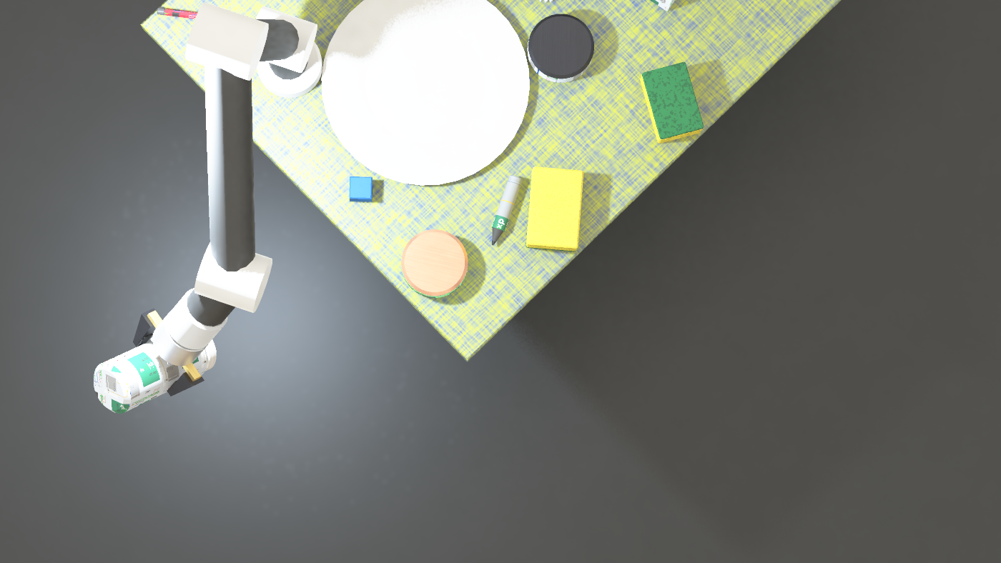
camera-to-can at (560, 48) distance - 3.11m
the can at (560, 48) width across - 0.08m
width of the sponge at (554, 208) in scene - 0.06m
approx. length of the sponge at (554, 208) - 0.10m
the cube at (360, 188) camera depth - 3.08m
